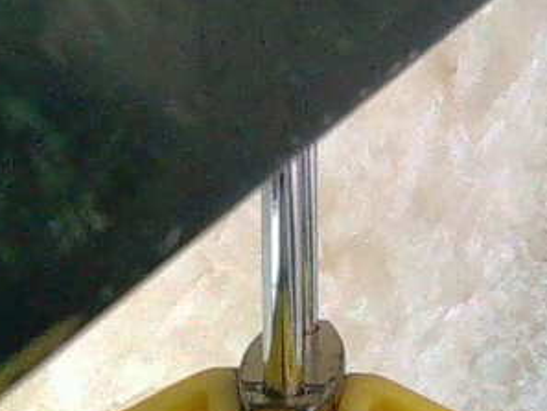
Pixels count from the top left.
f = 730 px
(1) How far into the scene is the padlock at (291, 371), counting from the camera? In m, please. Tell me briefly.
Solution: The padlock at (291, 371) sits 0.087 metres from the camera.
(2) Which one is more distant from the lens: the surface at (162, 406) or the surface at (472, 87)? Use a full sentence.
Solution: Of the surface at (162, 406) and the surface at (472, 87), the one with the larger depth is the surface at (472, 87).
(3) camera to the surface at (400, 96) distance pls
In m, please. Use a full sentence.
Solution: From where the picture was taken, the surface at (400, 96) is about 0.228 metres away.
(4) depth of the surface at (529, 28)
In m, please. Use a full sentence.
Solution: The camera's distance to the surface at (529, 28) comes out to 0.300 metres.
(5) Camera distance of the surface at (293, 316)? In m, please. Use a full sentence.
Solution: The surface at (293, 316) has a depth from the camera of 0.086 metres.
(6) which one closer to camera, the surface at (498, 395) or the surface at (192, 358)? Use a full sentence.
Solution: Depth-wise, of the surface at (498, 395) and the surface at (192, 358), the nearer is the surface at (192, 358).
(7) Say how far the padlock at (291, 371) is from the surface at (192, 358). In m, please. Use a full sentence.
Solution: The padlock at (291, 371) and the surface at (192, 358) sit about 0.098 metres from each other.
